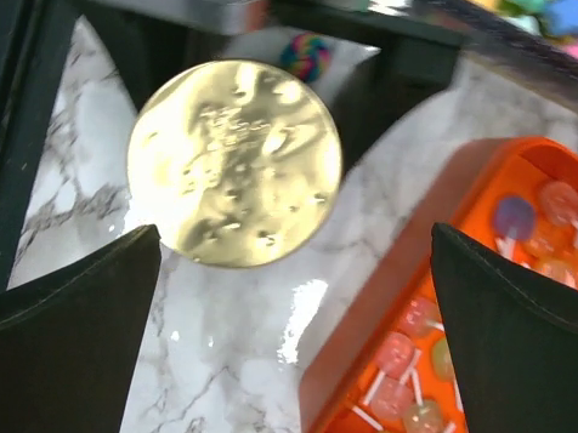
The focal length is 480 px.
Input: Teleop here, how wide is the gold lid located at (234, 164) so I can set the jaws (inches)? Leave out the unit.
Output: 3.2
